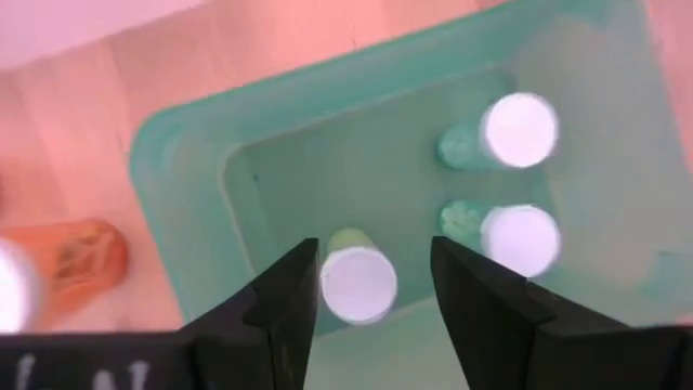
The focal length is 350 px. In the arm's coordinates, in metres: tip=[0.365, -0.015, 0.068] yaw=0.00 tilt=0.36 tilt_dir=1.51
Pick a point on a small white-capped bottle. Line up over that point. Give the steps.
Small white-capped bottle: at (360, 284)
Going straight down, the gripper lands at: (378, 255)
Error right in the image ~ -0.006 m
Error up in the image ~ -0.008 m
Image right, in the arm's axes = (cos(yaw), sin(yaw)) = (cos(0.00), sin(0.00)) = (1.000, 0.000)
Image up, in the arm's axes = (-sin(yaw), cos(yaw)) = (0.000, 1.000)
Move = error right * image right + error up * image up = -0.006 * (1.000, 0.000) + (-0.008) * (0.000, 1.000) = (-0.006, -0.008) m
New position = tip + move = (0.365, -0.015) + (-0.006, -0.008) = (0.359, -0.023) m
Distance to move = sqrt((-0.006)**2 + (-0.008)**2) = 0.010 m
Lined up to begin with (within 0.02 m)? 0.010 < 0.02, so yes
